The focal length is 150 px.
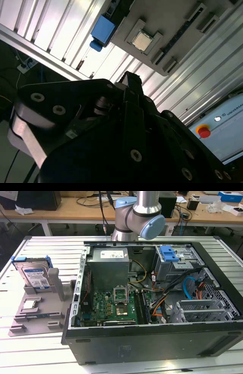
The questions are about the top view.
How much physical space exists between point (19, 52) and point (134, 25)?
126.8 centimetres

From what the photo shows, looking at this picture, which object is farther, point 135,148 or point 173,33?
point 173,33

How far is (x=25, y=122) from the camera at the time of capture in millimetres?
70

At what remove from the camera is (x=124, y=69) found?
0.38 meters

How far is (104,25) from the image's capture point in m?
0.18

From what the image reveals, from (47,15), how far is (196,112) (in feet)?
1.51

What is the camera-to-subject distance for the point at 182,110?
1.456 ft

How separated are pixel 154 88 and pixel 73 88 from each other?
338 millimetres

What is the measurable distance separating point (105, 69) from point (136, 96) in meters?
0.28

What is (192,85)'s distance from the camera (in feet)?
1.31

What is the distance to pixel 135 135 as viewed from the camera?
0.07 m

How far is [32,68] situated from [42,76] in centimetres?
10.3

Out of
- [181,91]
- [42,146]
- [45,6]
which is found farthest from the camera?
[181,91]

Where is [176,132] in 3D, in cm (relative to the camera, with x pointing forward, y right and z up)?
(10.8, 4.0, -3.0)

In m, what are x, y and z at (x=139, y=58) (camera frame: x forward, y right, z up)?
(0.356, 0.045, 0.077)

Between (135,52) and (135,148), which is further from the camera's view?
(135,52)

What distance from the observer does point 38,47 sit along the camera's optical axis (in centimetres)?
36.1

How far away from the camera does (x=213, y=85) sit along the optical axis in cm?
39.7

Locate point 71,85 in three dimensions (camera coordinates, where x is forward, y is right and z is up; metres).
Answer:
(0.095, -0.031, 0.004)

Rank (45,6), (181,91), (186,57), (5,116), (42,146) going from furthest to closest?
(5,116) → (181,91) → (186,57) → (45,6) → (42,146)

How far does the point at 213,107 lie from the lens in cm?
41.3

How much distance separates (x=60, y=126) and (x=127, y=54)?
0.32m

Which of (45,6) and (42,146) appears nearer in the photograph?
(42,146)
